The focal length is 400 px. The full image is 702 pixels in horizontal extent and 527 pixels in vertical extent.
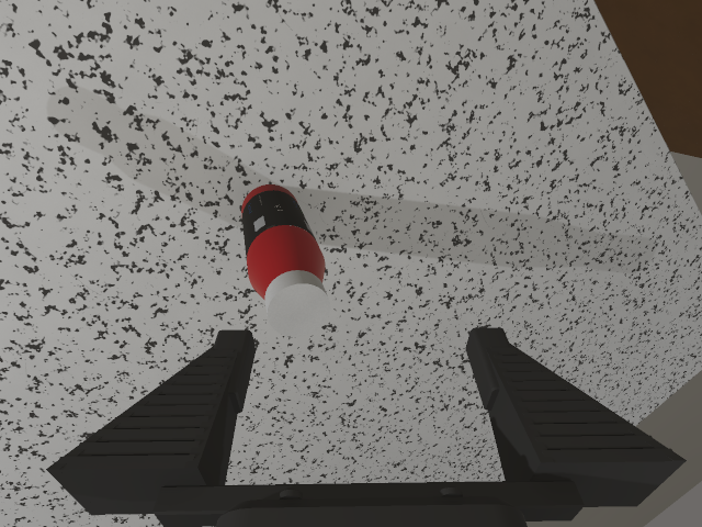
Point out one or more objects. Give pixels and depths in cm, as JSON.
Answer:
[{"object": "bottle", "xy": [284, 261], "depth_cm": 19.8}]

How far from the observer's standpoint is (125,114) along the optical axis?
0.249 m

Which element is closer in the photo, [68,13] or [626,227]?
[68,13]

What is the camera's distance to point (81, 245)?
10.89 inches

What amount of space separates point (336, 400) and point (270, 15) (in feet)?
1.123

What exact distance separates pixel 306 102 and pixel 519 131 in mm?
179

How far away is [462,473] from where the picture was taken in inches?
21.53

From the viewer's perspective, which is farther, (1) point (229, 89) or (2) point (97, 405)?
(2) point (97, 405)

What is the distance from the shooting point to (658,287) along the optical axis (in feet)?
1.564

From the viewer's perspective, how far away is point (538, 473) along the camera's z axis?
0.091 meters

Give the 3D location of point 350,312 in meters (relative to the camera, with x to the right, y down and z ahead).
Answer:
(-0.001, 0.045, 0.367)

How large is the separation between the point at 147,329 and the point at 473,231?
0.291m

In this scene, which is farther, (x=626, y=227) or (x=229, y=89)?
(x=626, y=227)

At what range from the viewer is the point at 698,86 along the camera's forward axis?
2.060ft

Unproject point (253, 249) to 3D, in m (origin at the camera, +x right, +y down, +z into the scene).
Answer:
(-0.052, -0.007, 0.214)

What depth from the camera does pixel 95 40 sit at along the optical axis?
0.228m

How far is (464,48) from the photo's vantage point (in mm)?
287

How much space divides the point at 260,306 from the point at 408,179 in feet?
0.536
